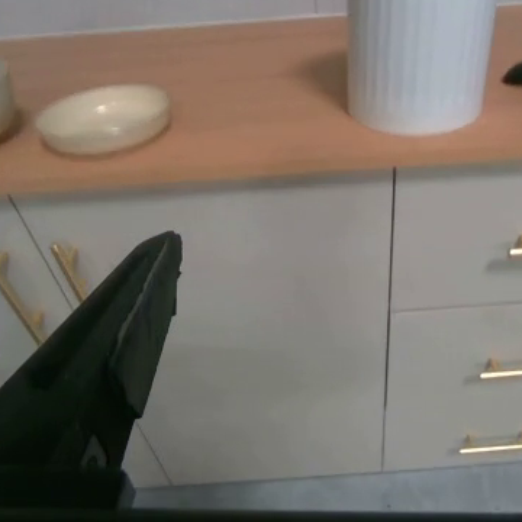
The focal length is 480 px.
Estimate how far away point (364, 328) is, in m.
0.627
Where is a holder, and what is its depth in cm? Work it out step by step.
Location: (421, 61)
Endpoints: (348, 68), (486, 68)
Span in the image = 486 − 348 = 138 px
Actual span ≈ 13.4 cm
Distance from the camera = focal length × actual span ÷ span in the image = 480 × 13.4 ÷ 138 = 46.6 cm
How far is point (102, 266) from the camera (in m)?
0.542
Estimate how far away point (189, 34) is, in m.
0.857
